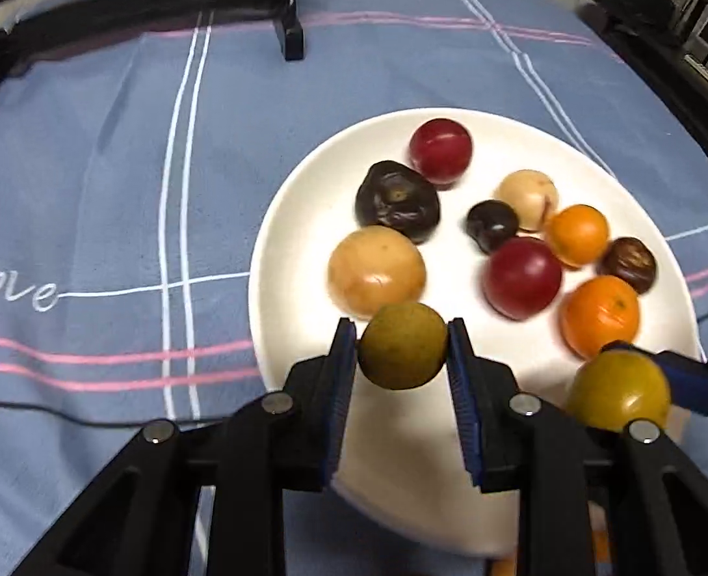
When you look at this photo, can you tell me which of the two, the spot at pixel (707, 233) or the spot at pixel (184, 256), is positioned farther away from the camera that took it?
spot at pixel (707, 233)
How much more depth does the spot at pixel (406, 242) have than the spot at pixel (522, 436)? Measure in cm. No need to be exact.
11
Estimate depth: the spot at pixel (616, 138). Measure in cm. No need to be exact.
29
Say which is nearer to the lens: the spot at pixel (448, 491) or the spot at pixel (489, 293).
spot at pixel (448, 491)
dist the spot at pixel (707, 233) to the spot at pixel (184, 256)? Measure in cm. No need to be exact.
41
